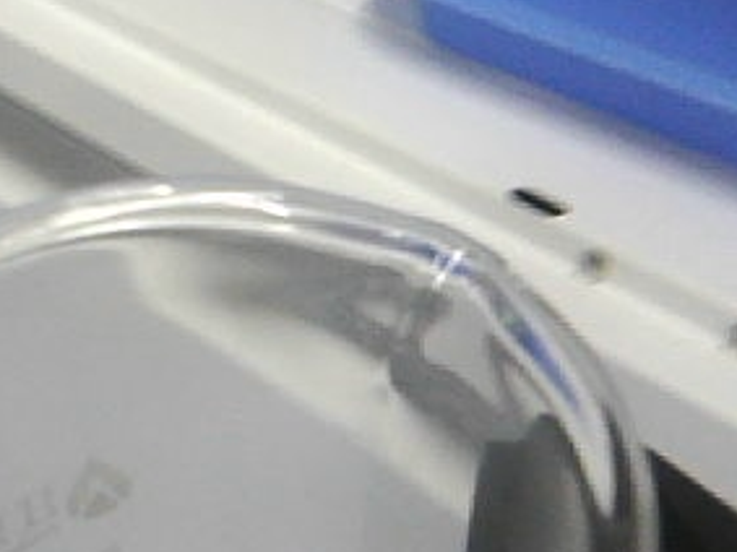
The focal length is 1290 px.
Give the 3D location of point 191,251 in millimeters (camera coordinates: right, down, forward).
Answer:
(-15, -2, 111)

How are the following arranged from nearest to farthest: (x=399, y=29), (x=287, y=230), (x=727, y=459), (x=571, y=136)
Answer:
(x=287, y=230), (x=727, y=459), (x=571, y=136), (x=399, y=29)

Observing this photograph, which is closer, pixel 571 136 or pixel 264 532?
pixel 264 532

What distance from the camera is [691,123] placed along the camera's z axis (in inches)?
15.58

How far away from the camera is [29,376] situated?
11.4 centimetres

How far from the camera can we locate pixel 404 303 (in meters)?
0.11

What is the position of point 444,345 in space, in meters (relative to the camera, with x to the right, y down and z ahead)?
(0.006, 0.006, 0.112)

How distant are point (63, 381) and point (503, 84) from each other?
0.33 meters

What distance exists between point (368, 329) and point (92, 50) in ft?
1.08

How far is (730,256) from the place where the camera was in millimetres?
370

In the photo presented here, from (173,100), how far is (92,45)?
0.04 m

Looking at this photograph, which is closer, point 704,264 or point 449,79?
point 704,264

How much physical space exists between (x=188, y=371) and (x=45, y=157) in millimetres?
366

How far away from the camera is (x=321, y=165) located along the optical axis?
39.0cm

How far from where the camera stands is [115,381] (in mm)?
118

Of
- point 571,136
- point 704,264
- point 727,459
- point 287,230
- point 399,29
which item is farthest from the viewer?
point 399,29

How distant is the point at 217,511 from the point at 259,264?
0.090 ft

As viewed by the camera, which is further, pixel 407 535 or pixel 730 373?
pixel 730 373

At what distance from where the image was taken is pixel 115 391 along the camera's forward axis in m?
0.12

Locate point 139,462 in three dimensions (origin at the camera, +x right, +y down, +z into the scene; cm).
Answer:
(-2.2, 1.8, 12.1)

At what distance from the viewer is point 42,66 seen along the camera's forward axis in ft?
1.42

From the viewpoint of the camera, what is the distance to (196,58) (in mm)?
416
